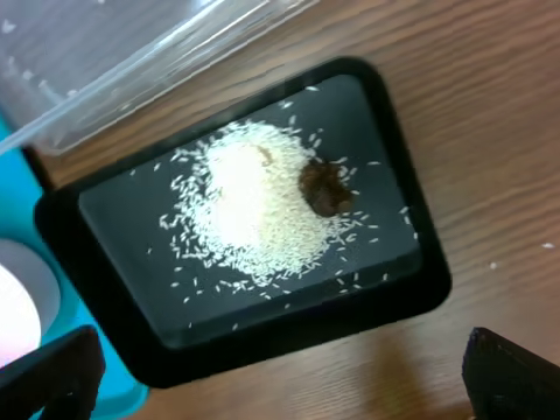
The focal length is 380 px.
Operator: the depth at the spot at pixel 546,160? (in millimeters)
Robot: 268
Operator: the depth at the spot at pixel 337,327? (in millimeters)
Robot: 301
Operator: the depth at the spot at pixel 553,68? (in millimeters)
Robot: 248
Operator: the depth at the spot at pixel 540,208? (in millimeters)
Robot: 279
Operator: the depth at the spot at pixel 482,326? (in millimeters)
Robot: 317
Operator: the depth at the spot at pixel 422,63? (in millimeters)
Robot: 256
